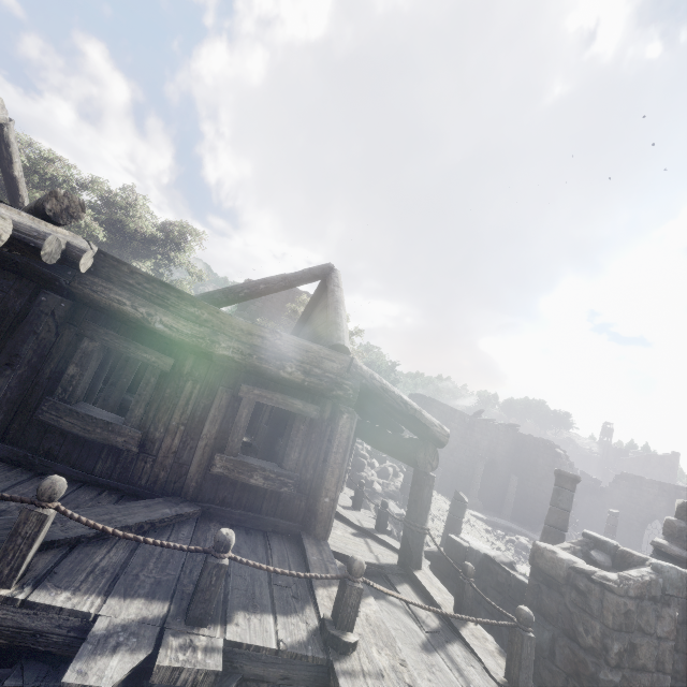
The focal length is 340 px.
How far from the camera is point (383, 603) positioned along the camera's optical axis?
498cm

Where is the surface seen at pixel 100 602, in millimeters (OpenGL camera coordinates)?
(-2021, -2155, -2855)

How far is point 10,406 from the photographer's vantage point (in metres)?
4.52

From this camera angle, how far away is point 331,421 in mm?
5914

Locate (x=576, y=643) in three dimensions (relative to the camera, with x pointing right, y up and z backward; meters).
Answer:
(3.35, -4.31, -4.93)

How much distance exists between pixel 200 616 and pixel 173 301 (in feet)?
13.5

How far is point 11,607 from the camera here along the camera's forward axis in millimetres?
2600

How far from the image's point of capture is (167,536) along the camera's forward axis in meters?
4.13

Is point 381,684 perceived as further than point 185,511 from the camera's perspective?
No

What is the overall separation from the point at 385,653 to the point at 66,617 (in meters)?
3.22

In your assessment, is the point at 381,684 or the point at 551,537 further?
the point at 551,537

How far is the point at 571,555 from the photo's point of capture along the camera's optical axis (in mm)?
5703

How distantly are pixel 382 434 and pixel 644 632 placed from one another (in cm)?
504

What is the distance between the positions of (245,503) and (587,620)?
526 cm

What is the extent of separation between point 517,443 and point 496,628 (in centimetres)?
2698

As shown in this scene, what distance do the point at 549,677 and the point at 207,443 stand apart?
613 cm

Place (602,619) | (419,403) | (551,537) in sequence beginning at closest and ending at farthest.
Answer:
(602,619) < (551,537) < (419,403)

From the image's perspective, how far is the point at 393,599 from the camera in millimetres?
5180

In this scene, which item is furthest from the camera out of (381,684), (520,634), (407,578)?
(407,578)

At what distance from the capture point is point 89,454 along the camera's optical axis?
4801 millimetres

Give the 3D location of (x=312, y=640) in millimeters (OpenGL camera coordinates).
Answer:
(-305, -2957, -3422)

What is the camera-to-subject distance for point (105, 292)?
505 cm
